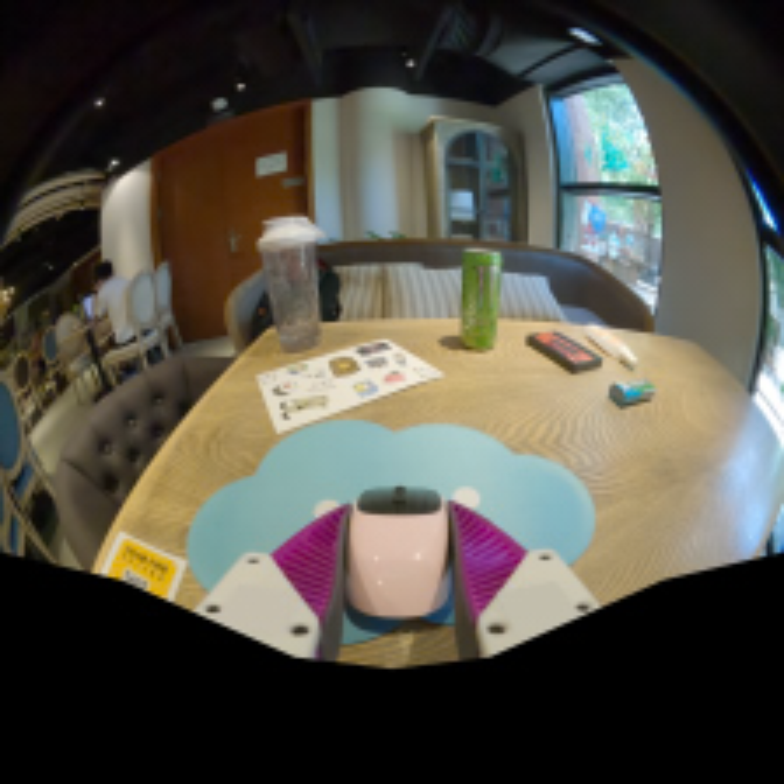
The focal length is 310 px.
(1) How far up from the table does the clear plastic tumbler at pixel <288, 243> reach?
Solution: around 20.5 centimetres
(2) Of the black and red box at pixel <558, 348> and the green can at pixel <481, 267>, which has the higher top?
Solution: the green can
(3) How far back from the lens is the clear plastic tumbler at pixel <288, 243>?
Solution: around 38.4 centimetres
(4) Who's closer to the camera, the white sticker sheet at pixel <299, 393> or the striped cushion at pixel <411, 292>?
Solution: the white sticker sheet
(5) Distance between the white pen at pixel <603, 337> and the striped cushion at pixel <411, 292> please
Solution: around 84.4 centimetres
